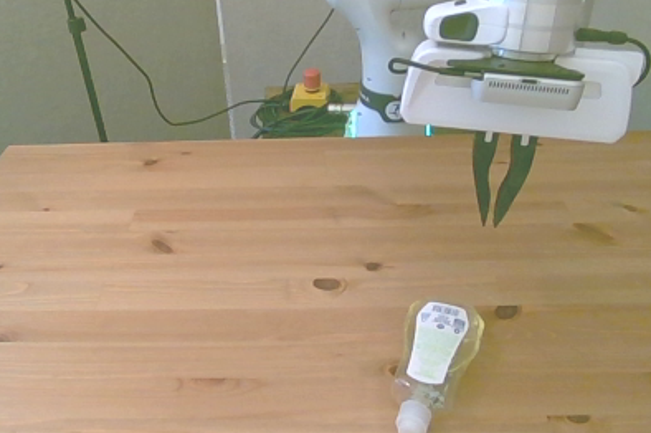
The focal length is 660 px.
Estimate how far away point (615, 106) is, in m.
0.56
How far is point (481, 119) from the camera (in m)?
0.59
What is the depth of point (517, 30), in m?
0.53
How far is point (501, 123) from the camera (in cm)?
58.6
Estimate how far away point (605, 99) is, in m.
0.56
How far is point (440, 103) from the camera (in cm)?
58.9
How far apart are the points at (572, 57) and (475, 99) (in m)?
0.09
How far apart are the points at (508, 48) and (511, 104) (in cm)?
6.0
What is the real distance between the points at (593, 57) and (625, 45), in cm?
3.0
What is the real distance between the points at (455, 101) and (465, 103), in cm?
0.9
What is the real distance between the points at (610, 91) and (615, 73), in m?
0.02
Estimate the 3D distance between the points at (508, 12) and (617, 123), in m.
0.14
